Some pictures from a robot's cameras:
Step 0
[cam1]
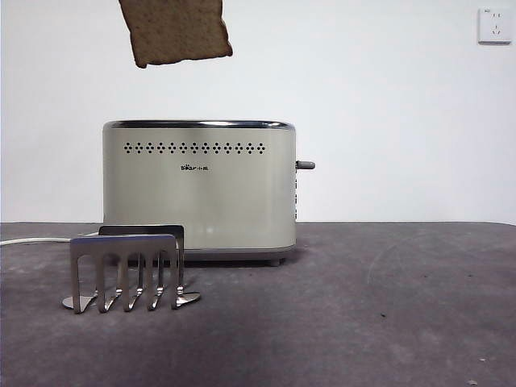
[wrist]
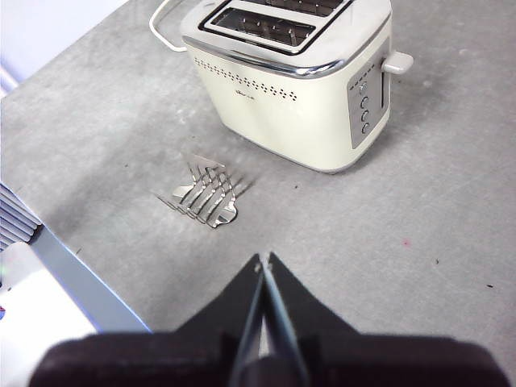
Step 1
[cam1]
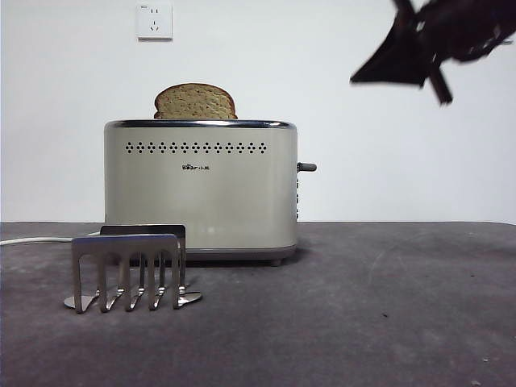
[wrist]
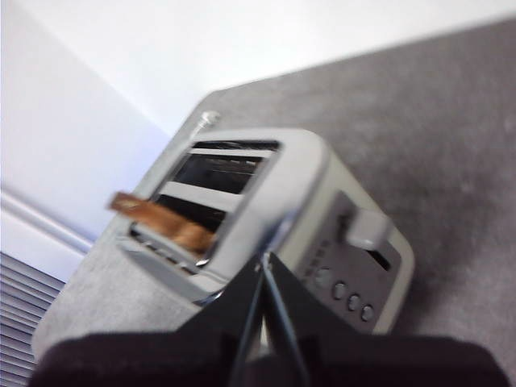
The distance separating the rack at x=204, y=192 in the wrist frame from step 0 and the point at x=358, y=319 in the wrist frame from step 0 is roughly 10.6 inches.
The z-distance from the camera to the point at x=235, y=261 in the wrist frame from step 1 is 9.1 inches.
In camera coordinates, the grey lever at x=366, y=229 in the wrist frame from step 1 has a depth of 9.3 inches.
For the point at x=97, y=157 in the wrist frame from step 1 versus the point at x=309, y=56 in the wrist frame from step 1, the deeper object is the point at x=97, y=157 in the wrist frame from step 1.
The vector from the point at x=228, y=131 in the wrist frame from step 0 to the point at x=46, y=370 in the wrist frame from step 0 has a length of 21.5 inches.
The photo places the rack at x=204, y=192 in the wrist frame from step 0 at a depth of 20.7 inches.
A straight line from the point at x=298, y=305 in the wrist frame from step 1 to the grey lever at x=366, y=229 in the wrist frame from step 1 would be 6.2 inches long.
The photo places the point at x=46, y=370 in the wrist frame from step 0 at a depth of 2.1 inches.
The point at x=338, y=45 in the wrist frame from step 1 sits 25.8 inches from the camera.
